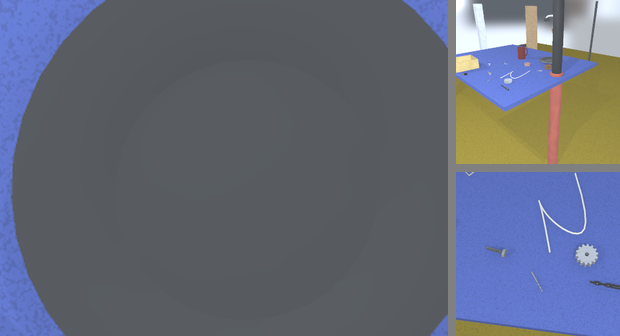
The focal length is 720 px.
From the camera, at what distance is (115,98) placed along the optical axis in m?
0.32

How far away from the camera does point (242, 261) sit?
34.1 cm

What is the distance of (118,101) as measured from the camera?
1.060 ft

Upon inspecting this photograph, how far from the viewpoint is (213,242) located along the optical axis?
33.9cm
